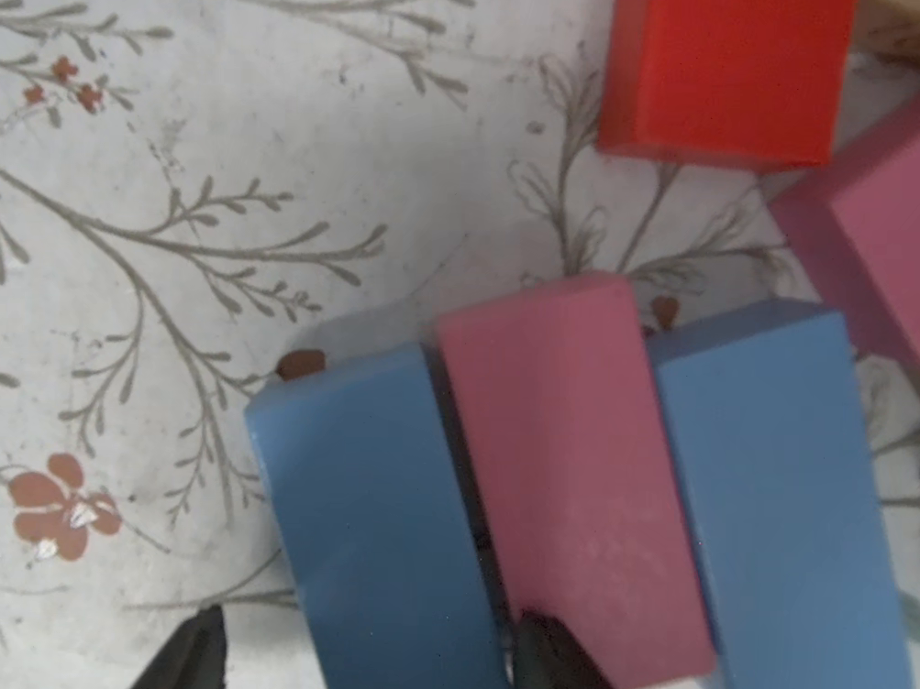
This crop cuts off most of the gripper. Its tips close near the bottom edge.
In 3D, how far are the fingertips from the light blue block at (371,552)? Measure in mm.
About 14 millimeters from the light blue block at (371,552).

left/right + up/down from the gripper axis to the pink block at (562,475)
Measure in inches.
The alignment correction needed for the pink block at (562,475) in the gripper frame is 1.1 inches to the right and 0.9 inches up.

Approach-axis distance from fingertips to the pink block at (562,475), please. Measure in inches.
About 0.4 inches along the axis.

